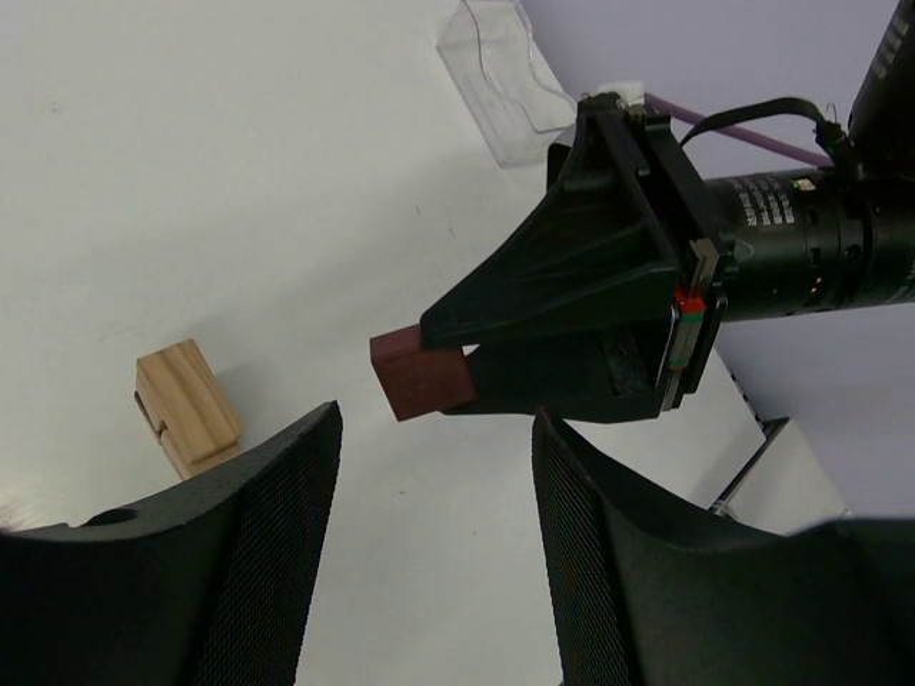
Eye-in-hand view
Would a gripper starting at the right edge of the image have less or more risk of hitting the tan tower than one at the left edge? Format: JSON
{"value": "less"}
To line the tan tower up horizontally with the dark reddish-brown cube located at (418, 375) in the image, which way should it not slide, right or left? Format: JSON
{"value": "left"}
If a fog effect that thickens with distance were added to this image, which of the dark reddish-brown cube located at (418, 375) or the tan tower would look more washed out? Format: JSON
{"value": "the tan tower"}
